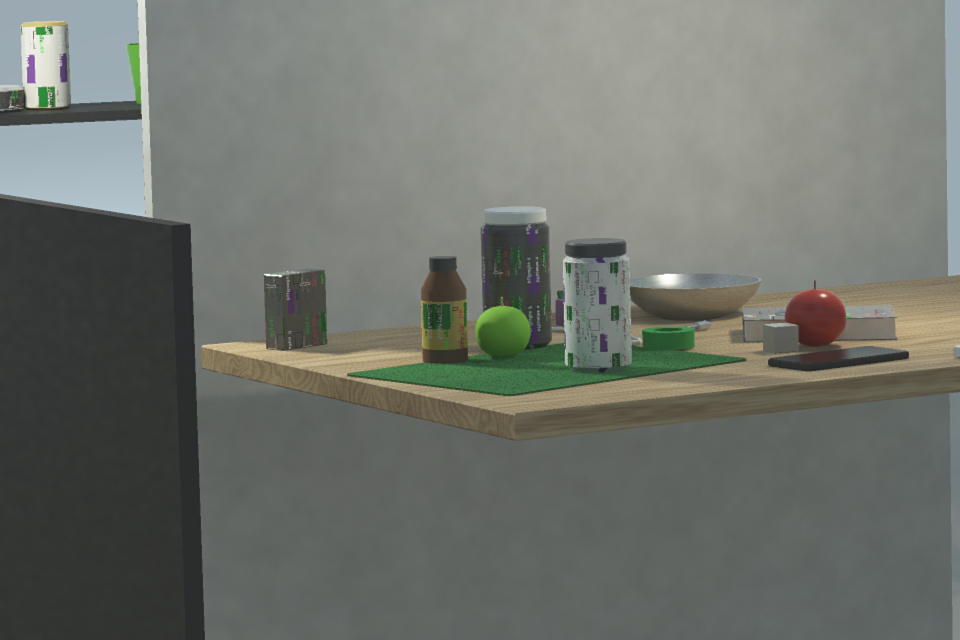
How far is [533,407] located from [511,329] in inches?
14.11

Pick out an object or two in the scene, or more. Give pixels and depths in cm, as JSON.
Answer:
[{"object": "box", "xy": [295, 309], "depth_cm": 446.9}, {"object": "jar", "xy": [597, 305], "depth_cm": 417.5}]

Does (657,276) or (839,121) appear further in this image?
(839,121)

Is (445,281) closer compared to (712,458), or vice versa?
(445,281)

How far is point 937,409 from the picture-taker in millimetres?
5176

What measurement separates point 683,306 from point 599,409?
2.175ft

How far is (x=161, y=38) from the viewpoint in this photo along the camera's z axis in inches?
180.33

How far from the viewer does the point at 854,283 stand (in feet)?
16.710

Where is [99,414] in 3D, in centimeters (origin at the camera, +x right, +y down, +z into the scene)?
(-37.1, 9.2, 388.3)

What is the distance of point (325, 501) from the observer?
15.554 ft

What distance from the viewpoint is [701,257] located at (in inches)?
195.84

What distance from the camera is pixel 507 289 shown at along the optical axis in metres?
4.386

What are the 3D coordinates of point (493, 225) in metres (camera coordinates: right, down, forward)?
(0.015, -0.104, 4.390)

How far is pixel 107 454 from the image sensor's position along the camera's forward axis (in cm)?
387.4

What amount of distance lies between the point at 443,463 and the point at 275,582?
26.1cm

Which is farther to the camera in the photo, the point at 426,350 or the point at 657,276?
the point at 657,276

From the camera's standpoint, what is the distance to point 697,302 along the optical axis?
15.107 ft

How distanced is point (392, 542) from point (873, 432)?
710 mm
